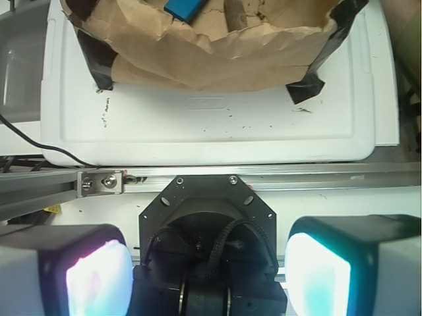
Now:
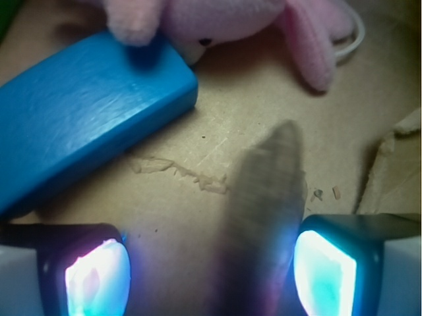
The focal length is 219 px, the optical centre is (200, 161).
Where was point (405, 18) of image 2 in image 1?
out of view
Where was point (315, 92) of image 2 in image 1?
out of view
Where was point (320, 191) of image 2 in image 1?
[248, 3]
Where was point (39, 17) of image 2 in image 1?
out of view
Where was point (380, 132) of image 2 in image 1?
out of view
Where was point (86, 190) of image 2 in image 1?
[194, 21]
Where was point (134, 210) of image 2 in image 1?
[207, 21]
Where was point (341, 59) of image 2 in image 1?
out of view
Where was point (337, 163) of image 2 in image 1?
out of view
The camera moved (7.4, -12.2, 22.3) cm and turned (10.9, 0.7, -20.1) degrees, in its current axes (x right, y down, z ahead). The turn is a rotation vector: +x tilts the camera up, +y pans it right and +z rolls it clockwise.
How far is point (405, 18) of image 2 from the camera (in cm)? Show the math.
Same point in image 1: out of view, so can't triangulate
Depth ≈ 7.5 cm
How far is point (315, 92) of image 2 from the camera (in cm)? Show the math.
Same point in image 1: out of view, so can't triangulate
Depth ≈ 7.1 cm
